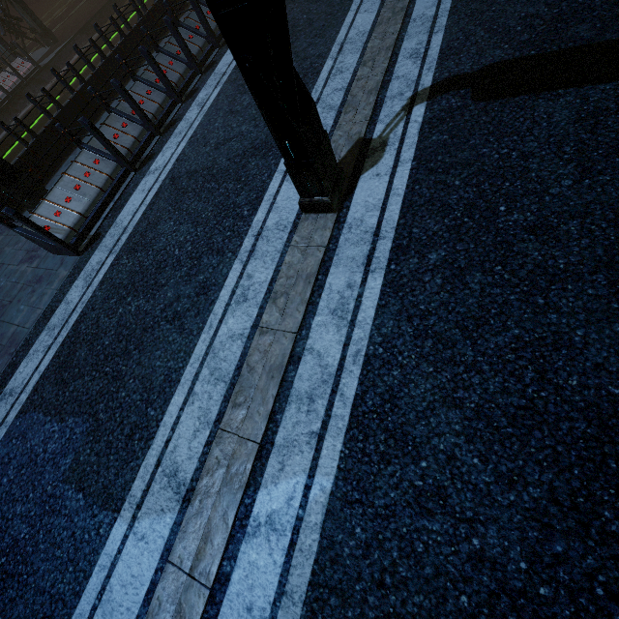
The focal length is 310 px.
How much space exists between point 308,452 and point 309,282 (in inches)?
76.7

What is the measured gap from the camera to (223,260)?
4.70 m

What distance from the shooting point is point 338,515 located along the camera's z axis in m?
2.69

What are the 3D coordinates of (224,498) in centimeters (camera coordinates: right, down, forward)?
(-84, 188, 307)

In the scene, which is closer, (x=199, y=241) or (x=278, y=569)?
(x=278, y=569)

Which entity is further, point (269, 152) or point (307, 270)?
point (269, 152)

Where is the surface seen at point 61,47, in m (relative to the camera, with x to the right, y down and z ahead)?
(-14.06, -14.83, 17.55)

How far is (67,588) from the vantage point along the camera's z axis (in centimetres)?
324

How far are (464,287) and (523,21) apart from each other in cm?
481

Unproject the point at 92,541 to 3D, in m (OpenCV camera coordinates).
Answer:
(-2.37, 2.53, 3.38)

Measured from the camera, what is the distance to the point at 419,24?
227 inches

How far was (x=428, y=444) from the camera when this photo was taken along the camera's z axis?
2.70 metres

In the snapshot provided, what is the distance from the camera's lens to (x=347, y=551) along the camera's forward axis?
2.55 meters

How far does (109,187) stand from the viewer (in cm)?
682

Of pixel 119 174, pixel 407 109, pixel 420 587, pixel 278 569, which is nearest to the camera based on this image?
pixel 420 587

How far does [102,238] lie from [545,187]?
7385 millimetres

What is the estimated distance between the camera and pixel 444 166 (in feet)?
13.2

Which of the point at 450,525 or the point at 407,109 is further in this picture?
the point at 407,109

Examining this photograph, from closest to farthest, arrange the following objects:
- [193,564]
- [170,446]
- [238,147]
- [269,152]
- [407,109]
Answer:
1. [193,564]
2. [170,446]
3. [407,109]
4. [269,152]
5. [238,147]

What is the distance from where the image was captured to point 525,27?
4.71 m

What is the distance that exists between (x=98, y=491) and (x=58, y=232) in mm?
5158

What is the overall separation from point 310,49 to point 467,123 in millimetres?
4627

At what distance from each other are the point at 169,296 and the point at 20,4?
24.7 m
